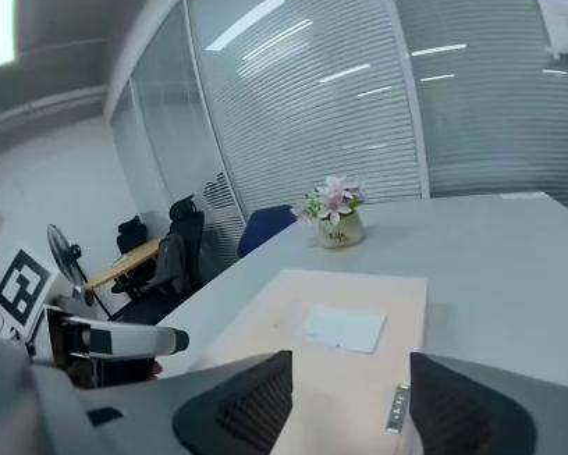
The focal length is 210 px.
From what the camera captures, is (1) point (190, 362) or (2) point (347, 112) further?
(2) point (347, 112)

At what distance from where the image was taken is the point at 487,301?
0.183m

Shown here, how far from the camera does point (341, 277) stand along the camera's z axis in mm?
278

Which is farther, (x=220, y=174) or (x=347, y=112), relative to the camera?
(x=220, y=174)

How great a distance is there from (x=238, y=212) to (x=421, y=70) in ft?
3.910

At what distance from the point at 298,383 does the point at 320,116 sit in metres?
0.913

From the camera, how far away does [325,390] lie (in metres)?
0.146

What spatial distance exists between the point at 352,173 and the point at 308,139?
252 mm

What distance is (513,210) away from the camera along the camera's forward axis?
345 millimetres

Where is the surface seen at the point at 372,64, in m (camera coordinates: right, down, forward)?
(0.275, -0.608, 0.621)

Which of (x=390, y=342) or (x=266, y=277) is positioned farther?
(x=266, y=277)

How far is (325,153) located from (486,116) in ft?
2.110

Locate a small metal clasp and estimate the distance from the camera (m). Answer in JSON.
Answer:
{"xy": [398, 406], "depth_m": 0.102}

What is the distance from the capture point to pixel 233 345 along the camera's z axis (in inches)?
9.36

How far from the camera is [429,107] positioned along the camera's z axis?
0.556 meters

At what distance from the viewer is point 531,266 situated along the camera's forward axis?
7.13 inches

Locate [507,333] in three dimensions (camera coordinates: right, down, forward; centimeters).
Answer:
(25.0, 12.2, 13.1)

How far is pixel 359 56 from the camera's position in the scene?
0.634 m
